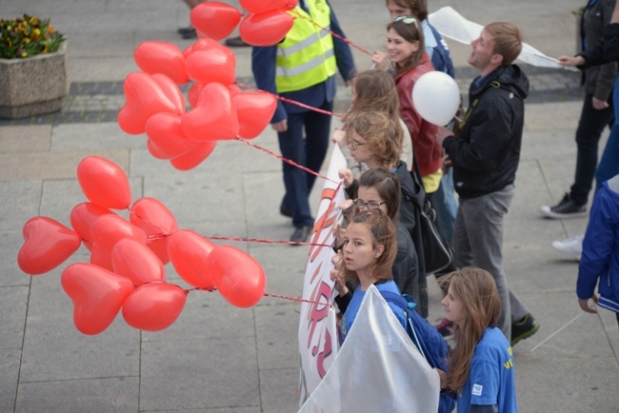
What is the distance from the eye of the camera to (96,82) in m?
16.0

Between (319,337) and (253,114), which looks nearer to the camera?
(319,337)

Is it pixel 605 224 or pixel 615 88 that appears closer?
pixel 605 224

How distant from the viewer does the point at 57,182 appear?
1268cm

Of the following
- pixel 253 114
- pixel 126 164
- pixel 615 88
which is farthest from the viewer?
pixel 126 164

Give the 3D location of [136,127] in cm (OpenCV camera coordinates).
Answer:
(-82, -37, 796)

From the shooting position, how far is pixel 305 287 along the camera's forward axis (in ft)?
26.4

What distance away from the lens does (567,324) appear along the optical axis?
9.97m

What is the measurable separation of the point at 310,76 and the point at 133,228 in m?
4.10

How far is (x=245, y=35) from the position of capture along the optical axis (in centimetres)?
927

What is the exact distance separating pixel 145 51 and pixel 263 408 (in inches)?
76.3

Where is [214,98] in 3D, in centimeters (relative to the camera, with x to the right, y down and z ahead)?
(-43, -49, 771)

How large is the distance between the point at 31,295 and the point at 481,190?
301 cm

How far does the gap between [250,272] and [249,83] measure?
30.4 ft

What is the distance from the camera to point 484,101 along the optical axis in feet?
28.3

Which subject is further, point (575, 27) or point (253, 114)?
point (575, 27)

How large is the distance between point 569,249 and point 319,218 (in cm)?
321

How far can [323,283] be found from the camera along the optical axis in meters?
7.44

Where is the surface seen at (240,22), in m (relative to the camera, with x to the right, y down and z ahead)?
(-0.41, -1.08, 9.90)

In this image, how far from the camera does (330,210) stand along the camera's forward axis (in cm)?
824

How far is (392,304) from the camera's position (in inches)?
261

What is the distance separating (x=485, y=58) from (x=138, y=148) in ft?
17.9

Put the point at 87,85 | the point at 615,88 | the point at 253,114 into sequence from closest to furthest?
the point at 253,114
the point at 615,88
the point at 87,85
